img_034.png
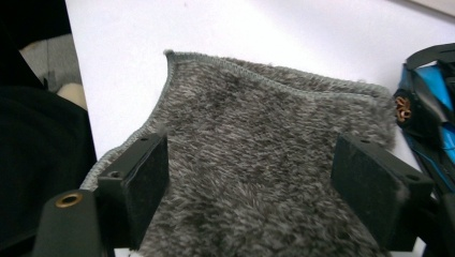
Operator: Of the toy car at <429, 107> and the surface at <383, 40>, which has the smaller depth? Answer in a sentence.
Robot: That's the toy car at <429, 107>.
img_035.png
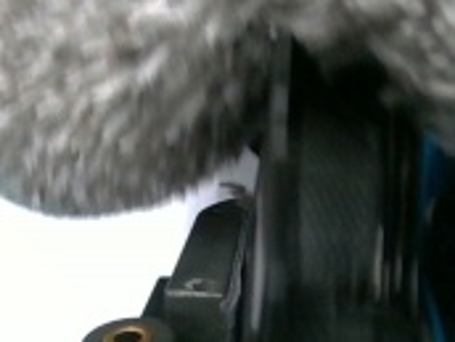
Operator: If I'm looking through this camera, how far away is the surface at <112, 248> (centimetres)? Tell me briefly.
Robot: Roughly 19.8 centimetres from the viewpoint.
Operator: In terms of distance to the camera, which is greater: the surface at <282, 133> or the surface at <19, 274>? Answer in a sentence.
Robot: The surface at <19, 274> sits farther back.
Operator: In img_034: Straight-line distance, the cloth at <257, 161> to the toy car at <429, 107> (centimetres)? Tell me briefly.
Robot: Best guess: 10.0 centimetres.
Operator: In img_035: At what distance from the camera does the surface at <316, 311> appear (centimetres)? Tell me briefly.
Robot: Somewhere near 6.8 centimetres.
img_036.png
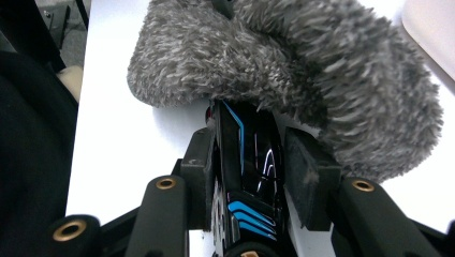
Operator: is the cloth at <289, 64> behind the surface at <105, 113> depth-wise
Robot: no
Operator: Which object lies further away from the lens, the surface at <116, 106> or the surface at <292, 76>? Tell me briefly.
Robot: The surface at <116, 106>.
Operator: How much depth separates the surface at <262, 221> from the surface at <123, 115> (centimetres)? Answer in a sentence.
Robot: My estimate is 9.5 centimetres.
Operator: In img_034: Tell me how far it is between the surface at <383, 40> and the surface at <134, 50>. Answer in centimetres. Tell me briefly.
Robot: About 22.8 centimetres.
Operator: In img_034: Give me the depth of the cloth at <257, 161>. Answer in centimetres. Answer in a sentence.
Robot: Its depth is about 13.7 centimetres.
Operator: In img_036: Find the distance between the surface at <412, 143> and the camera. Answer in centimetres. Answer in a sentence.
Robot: The surface at <412, 143> sits about 7.0 centimetres away.
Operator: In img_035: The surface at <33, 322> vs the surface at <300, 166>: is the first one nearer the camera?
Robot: no
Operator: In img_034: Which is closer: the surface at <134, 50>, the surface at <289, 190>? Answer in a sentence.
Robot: That's the surface at <289, 190>.
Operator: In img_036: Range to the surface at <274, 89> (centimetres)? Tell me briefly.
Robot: About 7.5 centimetres from the camera.
